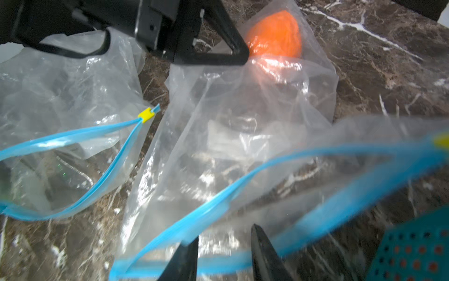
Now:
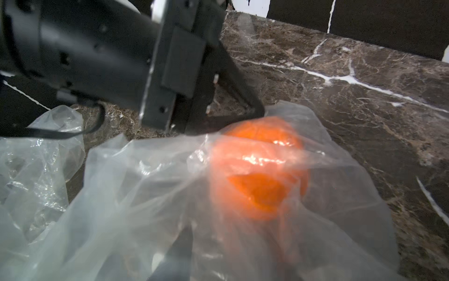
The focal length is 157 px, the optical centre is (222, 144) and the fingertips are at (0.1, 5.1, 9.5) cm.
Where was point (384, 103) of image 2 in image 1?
[378, 47]
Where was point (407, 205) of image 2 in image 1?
[367, 108]
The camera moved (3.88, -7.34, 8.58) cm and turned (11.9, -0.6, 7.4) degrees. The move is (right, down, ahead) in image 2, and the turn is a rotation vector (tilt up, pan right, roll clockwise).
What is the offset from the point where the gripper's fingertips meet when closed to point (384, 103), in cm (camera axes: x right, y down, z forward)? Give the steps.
Same point in image 1: (378, 47)
Lens distortion: small, but non-square pixels can throw off triangulation
Depth by eye: about 18.3 cm
Right of the camera: about 18.9 cm
Down from the camera: about -4.5 cm
From the fingertips = (right, down, depth) - fingertips = (18.9, -4.5, 18.3) - (0.1, 5.1, 9.5) = (18.8, -9.6, 8.8) cm
Would closing now pinch that exact spot? no
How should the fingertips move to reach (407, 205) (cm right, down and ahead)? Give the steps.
Same point in image 1: (367, 108)
Lens distortion: small, but non-square pixels can throw off triangulation
Depth by eye: about 13.0 cm
Right of the camera: about 15.4 cm
Down from the camera: about 4.7 cm
From the fingertips = (right, down, depth) - fingertips = (15.4, 4.7, 13.0) - (0.1, 5.1, 9.5) = (15.3, -0.4, 3.5) cm
Would closing now pinch that exact spot? no
